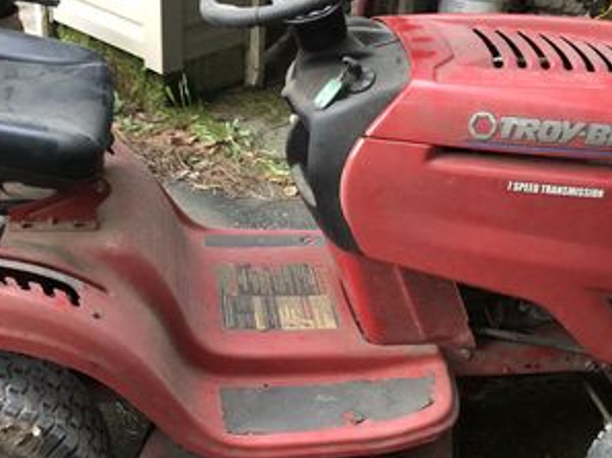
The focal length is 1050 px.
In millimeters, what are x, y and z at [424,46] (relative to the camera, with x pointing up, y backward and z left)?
(390, -2286, -253)

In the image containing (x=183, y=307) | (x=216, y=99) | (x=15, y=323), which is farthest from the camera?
(x=216, y=99)

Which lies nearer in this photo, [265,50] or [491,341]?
[491,341]

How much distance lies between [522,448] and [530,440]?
0.04 m

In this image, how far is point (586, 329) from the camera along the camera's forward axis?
2291 millimetres

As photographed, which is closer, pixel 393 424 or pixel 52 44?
pixel 393 424

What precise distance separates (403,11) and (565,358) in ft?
10.4

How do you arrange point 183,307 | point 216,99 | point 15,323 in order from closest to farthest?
point 15,323 < point 183,307 < point 216,99

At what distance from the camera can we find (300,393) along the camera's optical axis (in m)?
2.32

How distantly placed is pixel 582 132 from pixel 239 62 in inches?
121

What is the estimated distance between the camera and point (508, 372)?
8.12 feet

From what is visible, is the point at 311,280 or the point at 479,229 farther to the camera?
the point at 311,280

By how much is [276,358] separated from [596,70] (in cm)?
93

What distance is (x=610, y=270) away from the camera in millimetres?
2212

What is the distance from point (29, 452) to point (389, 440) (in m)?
0.74

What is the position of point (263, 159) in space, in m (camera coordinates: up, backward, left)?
(0.29, -4.39, 0.18)

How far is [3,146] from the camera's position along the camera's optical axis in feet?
6.70

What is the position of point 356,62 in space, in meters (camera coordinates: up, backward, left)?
(0.34, -2.19, -0.10)

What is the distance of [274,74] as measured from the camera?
17.0 ft

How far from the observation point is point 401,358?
7.80 feet

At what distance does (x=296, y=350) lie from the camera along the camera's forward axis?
2.36 metres

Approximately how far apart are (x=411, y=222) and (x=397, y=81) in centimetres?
29

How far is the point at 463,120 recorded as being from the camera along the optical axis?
2.11 metres
